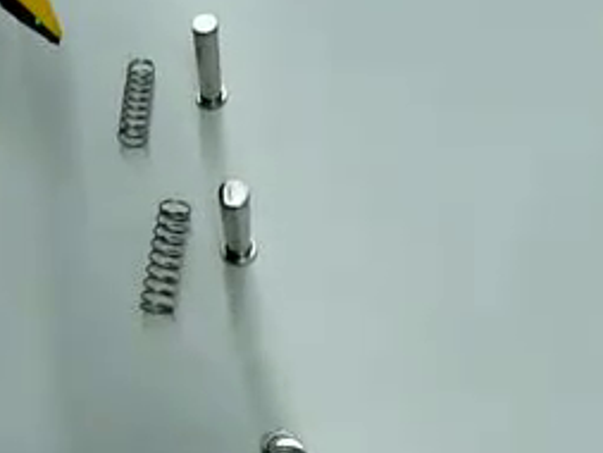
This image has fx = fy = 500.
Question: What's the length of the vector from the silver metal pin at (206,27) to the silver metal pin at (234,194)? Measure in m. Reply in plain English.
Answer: Measured in 3D, the distance from the silver metal pin at (206,27) to the silver metal pin at (234,194) is 0.087 m.

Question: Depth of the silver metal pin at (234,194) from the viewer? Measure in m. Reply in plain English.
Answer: From where the picture was taken, the silver metal pin at (234,194) is about 0.180 m away.

